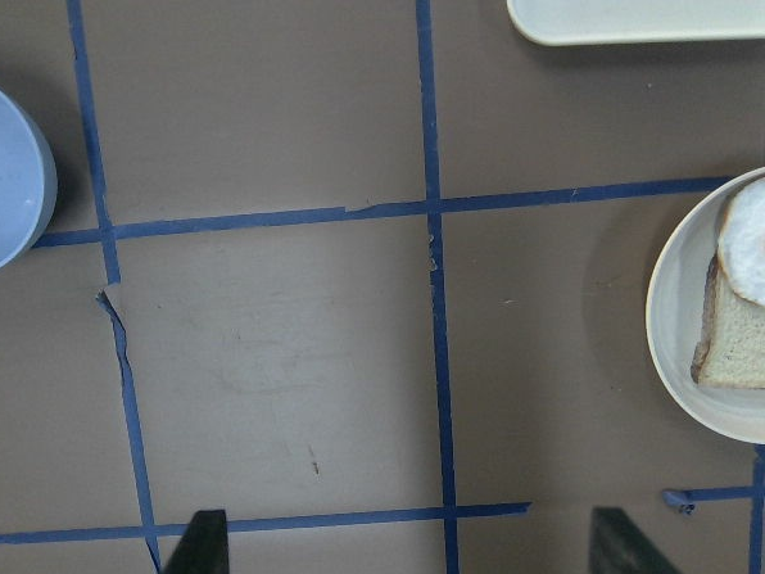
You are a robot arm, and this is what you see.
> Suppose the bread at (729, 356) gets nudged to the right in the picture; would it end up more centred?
no
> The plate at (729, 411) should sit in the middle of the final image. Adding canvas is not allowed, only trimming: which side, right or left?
left
